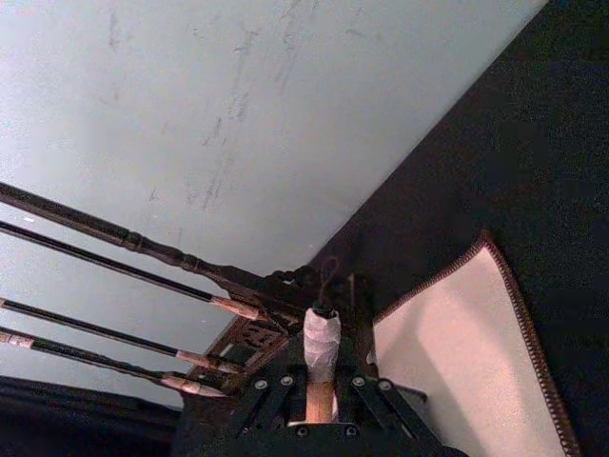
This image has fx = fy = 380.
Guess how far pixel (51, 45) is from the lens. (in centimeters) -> The camera is 32.3 cm from pixel (51, 45).
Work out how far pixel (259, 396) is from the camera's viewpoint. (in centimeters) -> About 12.4 cm from the camera.
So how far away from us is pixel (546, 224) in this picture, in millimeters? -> Estimated at 207 mm.
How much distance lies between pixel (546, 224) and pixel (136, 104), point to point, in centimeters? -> Just about 35.4 cm.
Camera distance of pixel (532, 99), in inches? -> Around 9.8 in.
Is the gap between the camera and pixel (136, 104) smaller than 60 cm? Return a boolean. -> true
